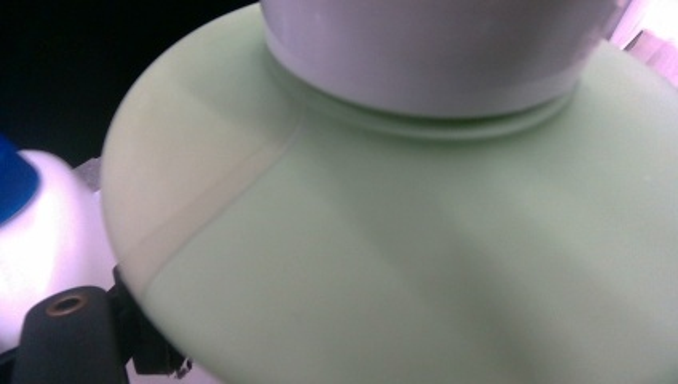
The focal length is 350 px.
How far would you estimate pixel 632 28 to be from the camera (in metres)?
1.55

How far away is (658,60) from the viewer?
164.3cm

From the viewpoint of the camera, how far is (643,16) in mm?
1581
